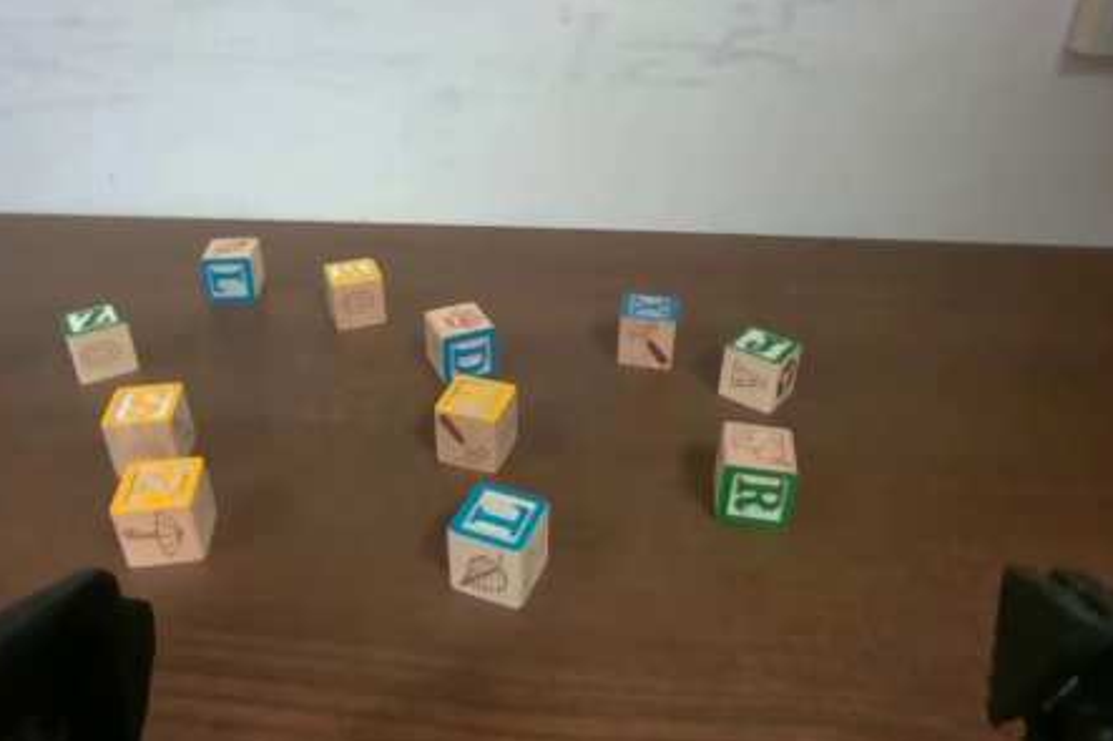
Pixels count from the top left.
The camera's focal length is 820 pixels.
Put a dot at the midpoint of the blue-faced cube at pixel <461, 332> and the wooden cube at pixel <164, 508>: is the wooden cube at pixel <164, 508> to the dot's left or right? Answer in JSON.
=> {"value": "left"}
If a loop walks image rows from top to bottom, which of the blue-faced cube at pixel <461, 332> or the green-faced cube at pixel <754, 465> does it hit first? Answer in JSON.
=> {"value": "the blue-faced cube"}
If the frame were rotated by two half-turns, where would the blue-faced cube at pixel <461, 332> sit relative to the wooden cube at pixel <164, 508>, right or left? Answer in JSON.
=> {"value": "right"}
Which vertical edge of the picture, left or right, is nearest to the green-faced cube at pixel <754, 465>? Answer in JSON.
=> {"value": "right"}
